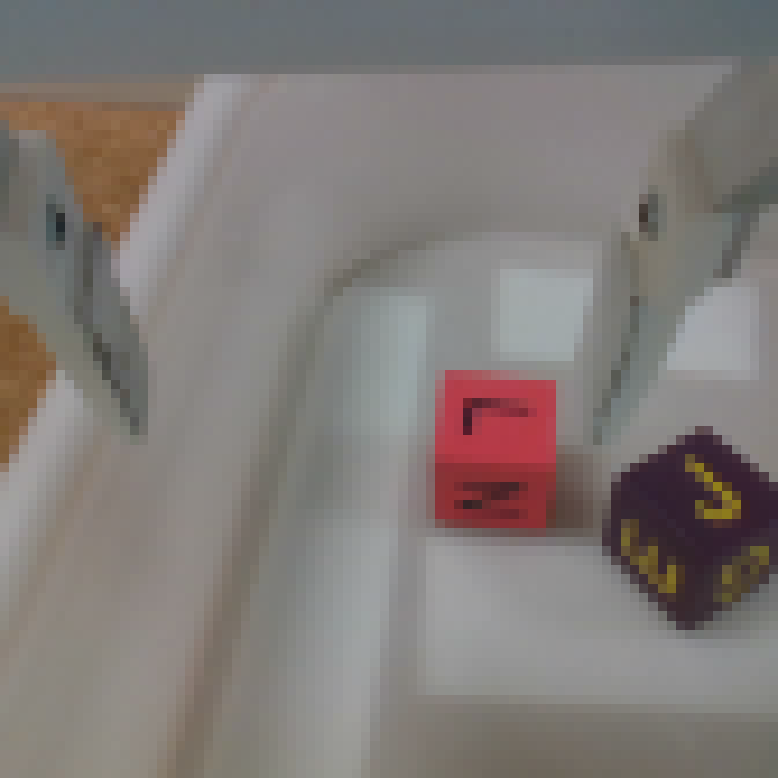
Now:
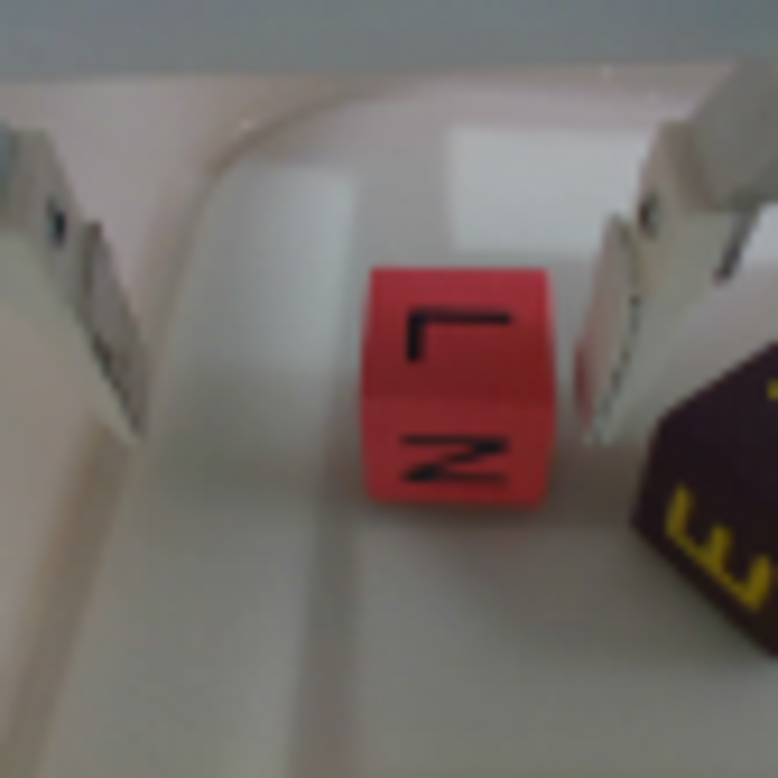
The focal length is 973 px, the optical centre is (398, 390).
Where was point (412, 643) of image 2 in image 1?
[458, 609]
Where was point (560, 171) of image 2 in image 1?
[573, 302]
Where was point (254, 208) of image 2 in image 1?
[361, 319]
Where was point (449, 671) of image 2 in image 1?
[481, 626]
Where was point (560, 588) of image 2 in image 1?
[553, 581]
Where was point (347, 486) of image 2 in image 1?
[420, 510]
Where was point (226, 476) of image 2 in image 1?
[343, 499]
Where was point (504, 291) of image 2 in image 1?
[527, 392]
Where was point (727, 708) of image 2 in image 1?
[651, 658]
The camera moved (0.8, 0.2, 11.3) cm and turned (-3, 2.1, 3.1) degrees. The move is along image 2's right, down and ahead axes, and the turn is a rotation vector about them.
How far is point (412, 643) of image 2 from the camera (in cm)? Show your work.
Match in image 1: (458, 609)
Lens distortion: small
Without the rotation = (458, 609) rotated by (3, -2.1, -3.1) degrees = (432, 553)
Shift in y = 553 - 643 = -90 px
Pixels from centre = 553 - 390 = 163 px
Depth = (focal length * move down - pixels from centre * move ahead) / shift = (973 * 0.2 - 163 * 11.3) / (-90) = (194.6 - 1841.9) / (-90) = -1647.3 / (-90) = 18.3 cm
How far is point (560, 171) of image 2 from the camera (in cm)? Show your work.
Match in image 1: (573, 302)
Lens distortion: small
Without the rotation = (573, 302) rotated by (3, -2.1, -3.1) degrees = (531, 243)
Shift in y = 243 - 171 = 72 px
Pixels from centre = 243 - 390 = -147 px
Depth = (focal length * move down - pixels from centre * move ahead) / shift = (973 * 0.2 - (-147) * 11.3) / 72 = (194.6 - (-1661.1)) / 72 = 1855.7 / 72 = 25.8 cm
